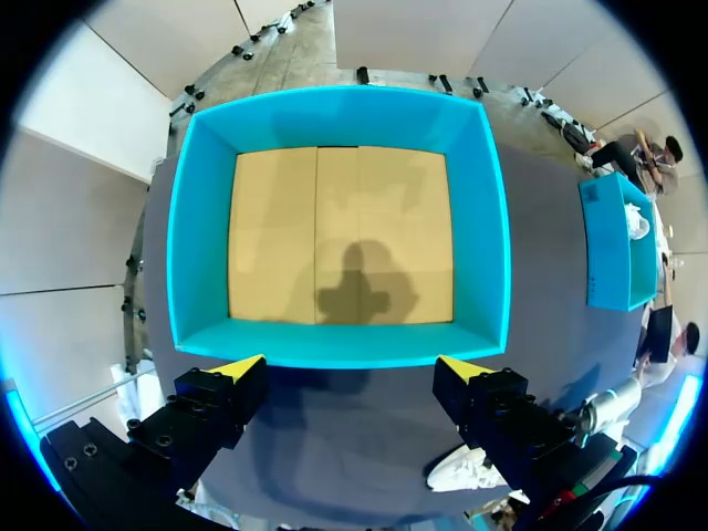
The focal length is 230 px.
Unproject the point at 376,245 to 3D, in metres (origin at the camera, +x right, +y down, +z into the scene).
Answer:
(0.036, -0.038, 0.340)

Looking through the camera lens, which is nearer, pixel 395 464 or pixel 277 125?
pixel 277 125

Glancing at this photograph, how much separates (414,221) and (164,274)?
1.512 feet

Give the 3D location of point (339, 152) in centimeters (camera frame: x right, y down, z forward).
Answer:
(-2.1, -18.8, 33.7)

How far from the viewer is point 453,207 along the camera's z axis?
0.331 m

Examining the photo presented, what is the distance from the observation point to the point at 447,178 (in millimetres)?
340

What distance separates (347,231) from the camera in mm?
340

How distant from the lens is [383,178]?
33.8cm

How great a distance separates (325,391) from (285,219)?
27.9cm

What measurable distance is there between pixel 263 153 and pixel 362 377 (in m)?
0.401

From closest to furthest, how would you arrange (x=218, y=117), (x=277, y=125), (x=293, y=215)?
(x=218, y=117) < (x=277, y=125) < (x=293, y=215)

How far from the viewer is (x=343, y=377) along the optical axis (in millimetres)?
345

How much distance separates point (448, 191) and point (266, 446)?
0.578 m

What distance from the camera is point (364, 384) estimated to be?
0.345 meters

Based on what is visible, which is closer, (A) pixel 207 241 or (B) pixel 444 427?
(A) pixel 207 241

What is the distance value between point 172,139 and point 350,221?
164.6 cm

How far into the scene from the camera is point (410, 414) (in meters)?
0.346

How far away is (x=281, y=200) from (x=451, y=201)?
0.265m

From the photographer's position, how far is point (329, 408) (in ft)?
1.133

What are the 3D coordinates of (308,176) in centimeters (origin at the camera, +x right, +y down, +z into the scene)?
(-6.8, -14.6, 33.6)

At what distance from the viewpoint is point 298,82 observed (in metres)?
1.098

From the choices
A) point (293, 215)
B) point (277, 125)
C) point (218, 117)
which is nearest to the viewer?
point (218, 117)

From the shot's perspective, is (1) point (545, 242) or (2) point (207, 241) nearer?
(2) point (207, 241)
